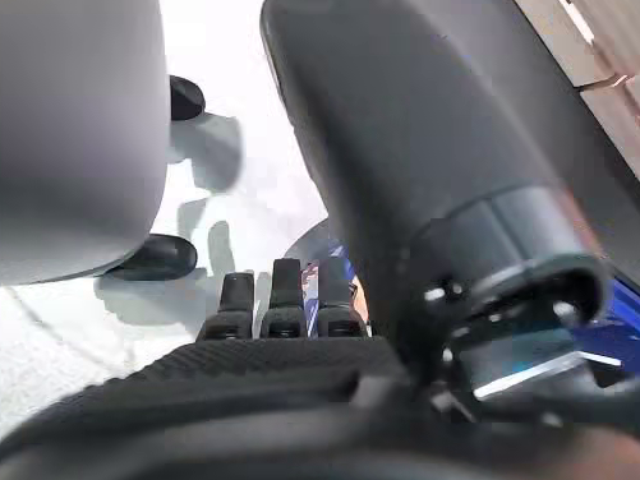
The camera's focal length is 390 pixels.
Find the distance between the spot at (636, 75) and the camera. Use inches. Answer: Estimated at 12.9 in.
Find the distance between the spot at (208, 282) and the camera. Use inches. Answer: Estimated at 23.5 in.
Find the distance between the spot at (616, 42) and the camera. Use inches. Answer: Estimated at 12.5 in.
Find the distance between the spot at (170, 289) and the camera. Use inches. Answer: Estimated at 22.9 in.
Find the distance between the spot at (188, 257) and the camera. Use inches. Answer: Estimated at 22.2 in.
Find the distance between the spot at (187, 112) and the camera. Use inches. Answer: Estimated at 23.2 in.
